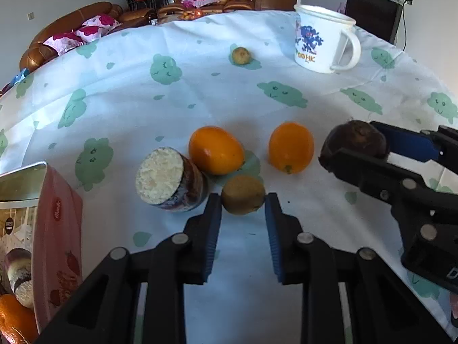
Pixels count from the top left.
the small orange near (x=291, y=148) distance to camera	15 centimeters.
range to the white printed mug	24 centimeters.
the small orange near (x=291, y=148) grip opening	4 centimeters.
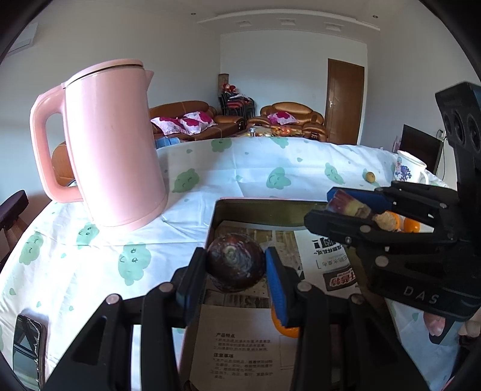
the small orange near (x=293, y=331) distance to camera	10 centimeters.
range to the dark fruit near (x=236, y=260)	11 centimeters.
the dark fruit near (x=236, y=260) grip opening	4 centimeters.
